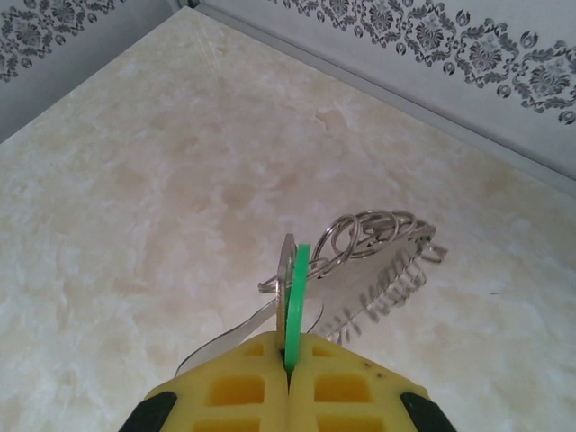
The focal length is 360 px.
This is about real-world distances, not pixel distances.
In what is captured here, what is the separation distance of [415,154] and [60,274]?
40.7cm

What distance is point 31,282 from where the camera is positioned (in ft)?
1.26

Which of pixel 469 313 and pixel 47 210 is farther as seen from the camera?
pixel 47 210

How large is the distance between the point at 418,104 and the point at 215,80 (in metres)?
0.27

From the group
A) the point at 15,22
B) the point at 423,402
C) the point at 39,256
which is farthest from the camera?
the point at 15,22

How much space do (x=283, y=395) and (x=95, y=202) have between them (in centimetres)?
43.1

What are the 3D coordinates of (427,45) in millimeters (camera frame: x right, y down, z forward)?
(147, -183, 369)

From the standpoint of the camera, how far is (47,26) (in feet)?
1.67

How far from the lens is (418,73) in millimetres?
402

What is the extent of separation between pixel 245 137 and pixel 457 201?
249mm

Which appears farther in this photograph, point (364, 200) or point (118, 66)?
point (118, 66)

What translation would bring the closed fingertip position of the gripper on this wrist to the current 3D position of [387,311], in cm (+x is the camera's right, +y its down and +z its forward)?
(8.6, 4.5, 21.7)

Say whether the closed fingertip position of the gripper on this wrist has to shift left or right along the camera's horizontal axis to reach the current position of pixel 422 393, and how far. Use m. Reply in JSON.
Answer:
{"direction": "right", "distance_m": 0.024}

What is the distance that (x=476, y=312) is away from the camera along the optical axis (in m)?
0.30

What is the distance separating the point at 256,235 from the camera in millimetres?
366

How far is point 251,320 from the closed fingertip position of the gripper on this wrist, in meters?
0.24

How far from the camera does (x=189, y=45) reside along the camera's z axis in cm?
53.6

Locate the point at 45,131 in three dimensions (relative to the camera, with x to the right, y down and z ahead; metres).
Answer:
(-0.346, -0.125, 0.499)

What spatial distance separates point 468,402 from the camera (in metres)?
0.27

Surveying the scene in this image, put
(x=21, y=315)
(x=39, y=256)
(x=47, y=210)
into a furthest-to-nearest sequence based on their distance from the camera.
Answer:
(x=47, y=210) > (x=39, y=256) > (x=21, y=315)

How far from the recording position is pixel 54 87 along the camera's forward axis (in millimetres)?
550

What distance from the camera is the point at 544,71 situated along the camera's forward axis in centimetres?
30.8

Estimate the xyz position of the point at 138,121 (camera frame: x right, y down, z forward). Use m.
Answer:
(-0.203, -0.132, 0.476)

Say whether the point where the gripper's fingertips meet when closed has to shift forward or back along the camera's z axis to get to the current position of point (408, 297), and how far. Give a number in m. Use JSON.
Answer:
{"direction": "forward", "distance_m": 0.219}

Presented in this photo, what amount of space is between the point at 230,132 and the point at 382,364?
0.31 m

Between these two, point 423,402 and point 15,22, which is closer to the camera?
point 423,402

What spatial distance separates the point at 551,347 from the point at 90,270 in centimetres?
43.6
